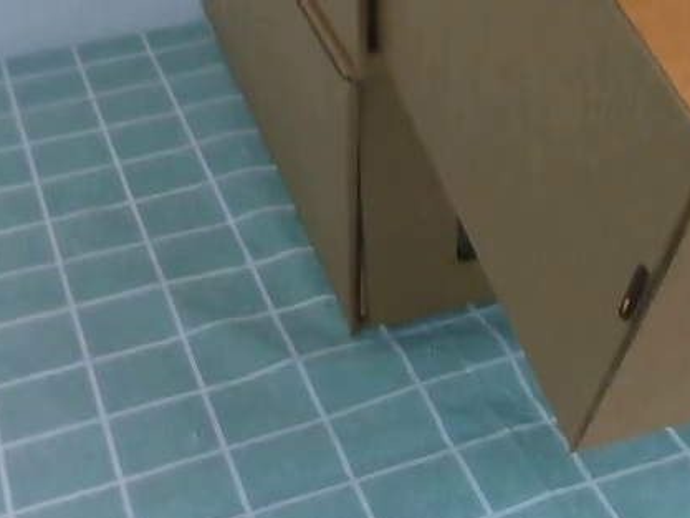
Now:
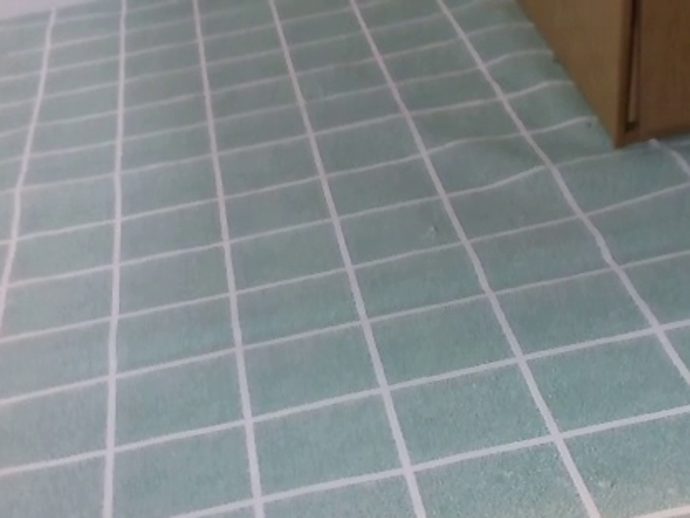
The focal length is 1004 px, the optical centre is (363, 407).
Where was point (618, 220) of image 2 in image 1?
[354, 424]
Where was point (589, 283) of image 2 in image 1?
[332, 499]
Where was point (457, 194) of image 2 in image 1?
[216, 387]
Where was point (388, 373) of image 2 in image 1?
out of view
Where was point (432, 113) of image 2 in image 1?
[188, 283]
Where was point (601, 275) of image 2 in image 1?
[342, 490]
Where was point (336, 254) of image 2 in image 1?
[108, 462]
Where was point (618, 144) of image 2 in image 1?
[353, 331]
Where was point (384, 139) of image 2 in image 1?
[144, 315]
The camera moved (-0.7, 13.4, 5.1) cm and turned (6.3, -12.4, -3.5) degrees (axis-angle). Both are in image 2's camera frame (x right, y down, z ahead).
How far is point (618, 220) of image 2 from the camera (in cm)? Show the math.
Same point in image 1: (354, 424)
Lens distortion: small
Corrected for the turn = (354, 424) rotated by (-6.3, 12.4, 3.5) degrees = (571, 543)
Shift in y = 543 - 220 = 323 px
Pixels from centre = 543 - 407 = 136 px
Depth = (focal length · move down - pixels from centre · move ahead) / shift = (1004 · 13.4 - 136 · 5.1) / 323 = (13453.6 - 693.6) / 323 = 12760 / 323 = 39.5 cm
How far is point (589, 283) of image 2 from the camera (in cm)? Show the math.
Same point in image 1: (332, 499)
Lens distortion: small
Corrected for the turn = (332, 499) rotated by (-6.3, 12.4, 3.5) degrees = (544, 619)
Shift in y = 619 - 283 = 336 px
Pixels from centre = 619 - 407 = 212 px
Depth = (focal length · move down - pixels from centre · move ahead) / shift = (1004 · 13.4 - 212 · 5.1) / 336 = (13453.6 - 1081.2) / 336 = 12372.4 / 336 = 36.8 cm
